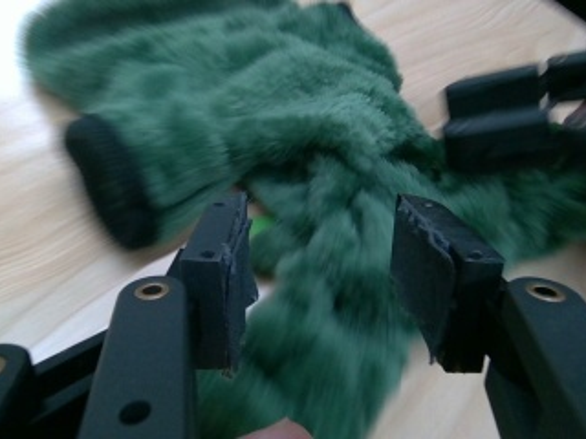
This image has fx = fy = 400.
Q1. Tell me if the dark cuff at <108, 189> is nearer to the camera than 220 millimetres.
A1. yes

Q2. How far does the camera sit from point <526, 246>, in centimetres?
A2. approximately 18.1 centimetres

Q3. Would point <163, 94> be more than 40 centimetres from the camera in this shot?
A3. no

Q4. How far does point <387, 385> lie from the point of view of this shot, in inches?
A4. approximately 5.1 inches

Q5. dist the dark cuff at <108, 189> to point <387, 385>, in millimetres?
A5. approximately 112 millimetres

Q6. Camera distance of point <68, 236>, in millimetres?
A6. approximately 140 millimetres

